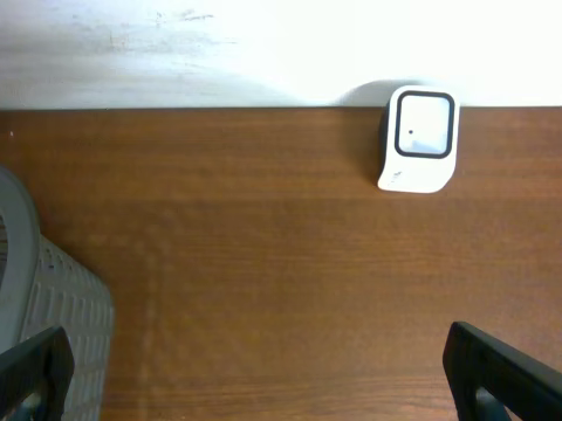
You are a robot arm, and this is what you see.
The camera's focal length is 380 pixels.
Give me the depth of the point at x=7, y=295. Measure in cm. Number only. 21.4
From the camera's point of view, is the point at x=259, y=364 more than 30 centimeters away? Yes
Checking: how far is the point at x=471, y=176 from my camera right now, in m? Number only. 0.572
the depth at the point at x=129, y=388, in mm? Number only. 457
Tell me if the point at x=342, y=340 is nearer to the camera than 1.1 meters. Yes
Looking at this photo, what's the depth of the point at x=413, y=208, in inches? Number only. 21.7
